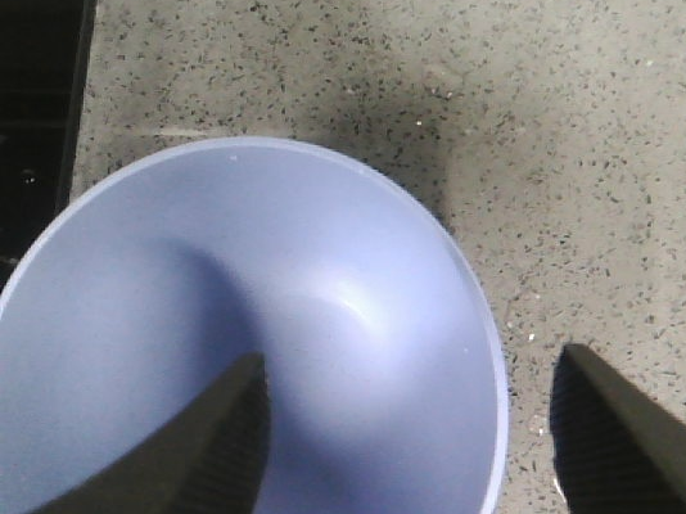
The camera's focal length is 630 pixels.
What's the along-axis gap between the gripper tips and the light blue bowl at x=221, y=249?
4.5 in.
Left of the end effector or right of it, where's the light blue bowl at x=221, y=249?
Left.
